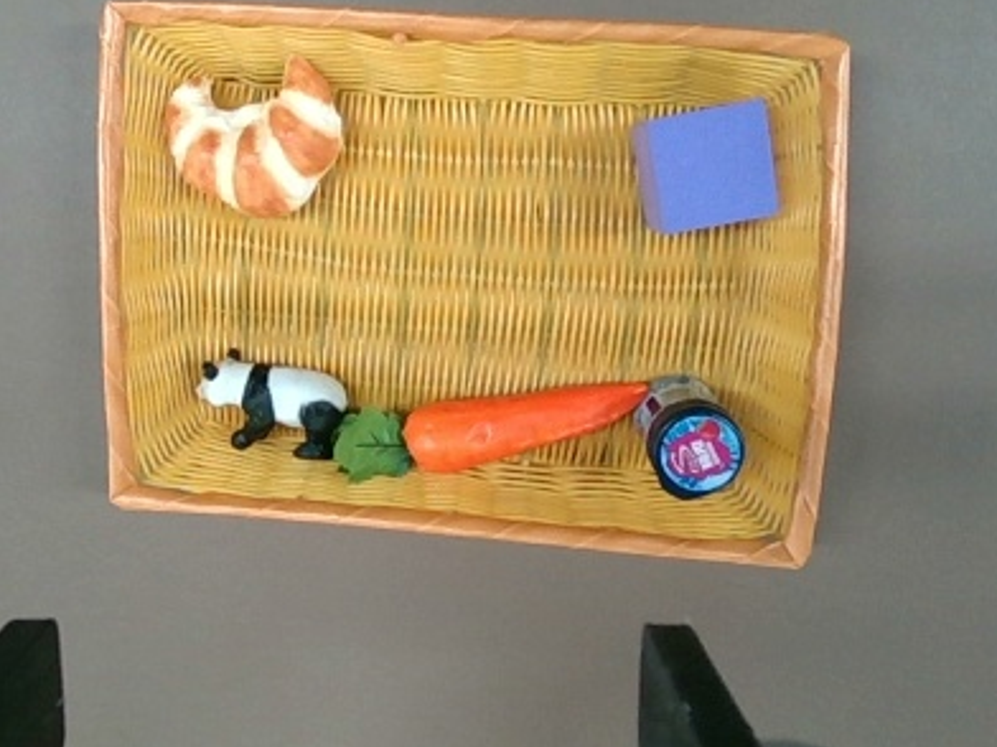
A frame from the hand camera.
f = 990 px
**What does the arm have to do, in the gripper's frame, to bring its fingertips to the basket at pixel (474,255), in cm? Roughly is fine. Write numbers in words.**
right: five centimetres, then up: six centimetres, then forward: forty-three centimetres

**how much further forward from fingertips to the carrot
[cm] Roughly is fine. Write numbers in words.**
forty centimetres

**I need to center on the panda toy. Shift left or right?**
left

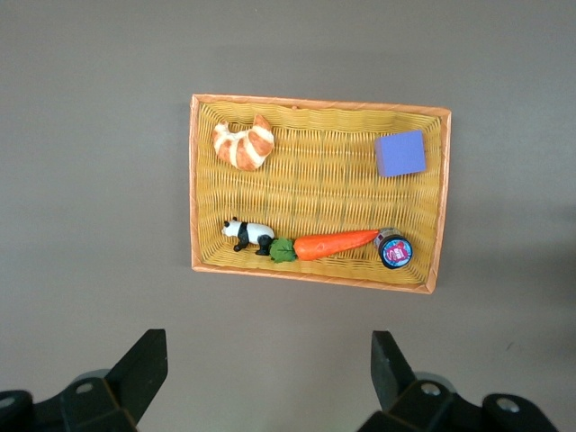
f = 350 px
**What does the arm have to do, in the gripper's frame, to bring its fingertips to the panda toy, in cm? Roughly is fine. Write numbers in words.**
left: four centimetres, then up: zero centimetres, then forward: forty-three centimetres

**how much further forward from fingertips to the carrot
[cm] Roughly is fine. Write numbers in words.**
forty-one centimetres

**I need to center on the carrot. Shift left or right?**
right

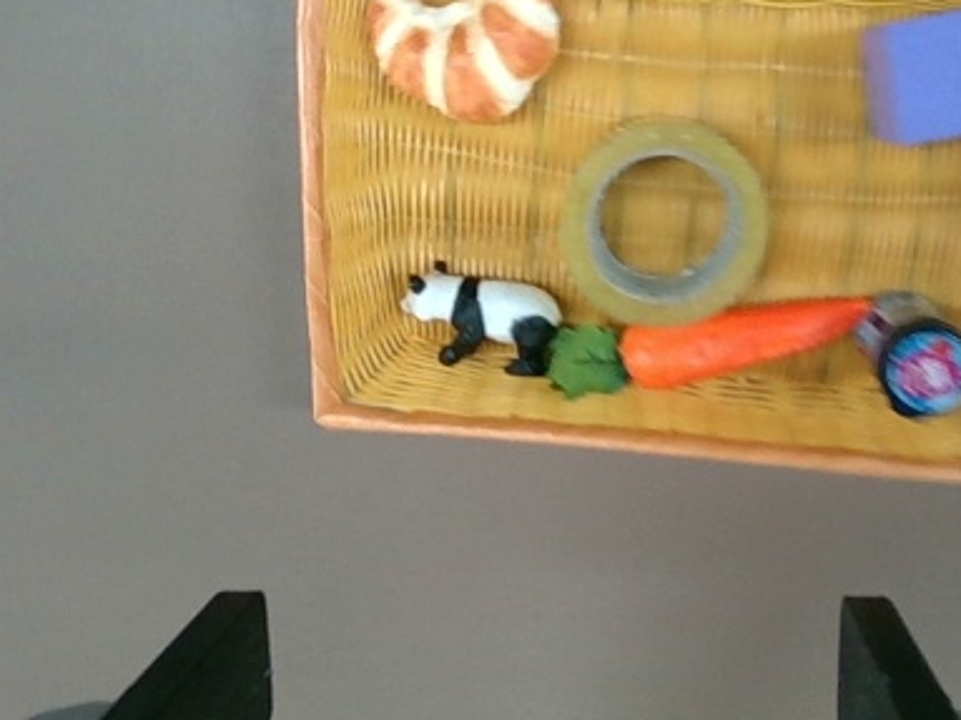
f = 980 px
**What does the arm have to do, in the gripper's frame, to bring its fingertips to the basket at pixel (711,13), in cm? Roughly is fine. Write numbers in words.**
right: six centimetres, then up: eighteen centimetres, then forward: forty centimetres

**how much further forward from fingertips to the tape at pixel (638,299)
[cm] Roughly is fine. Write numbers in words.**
thirty-seven centimetres

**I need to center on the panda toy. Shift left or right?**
left

